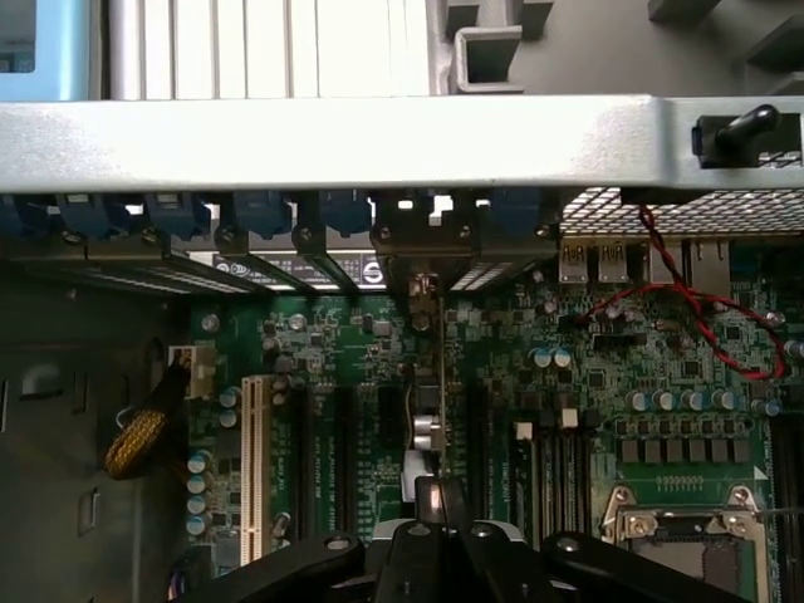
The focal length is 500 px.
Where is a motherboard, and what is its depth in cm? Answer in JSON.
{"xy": [607, 427], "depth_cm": 23.2}
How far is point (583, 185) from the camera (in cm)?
8.7
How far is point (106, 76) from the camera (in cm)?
26.3
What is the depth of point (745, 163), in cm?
8.7
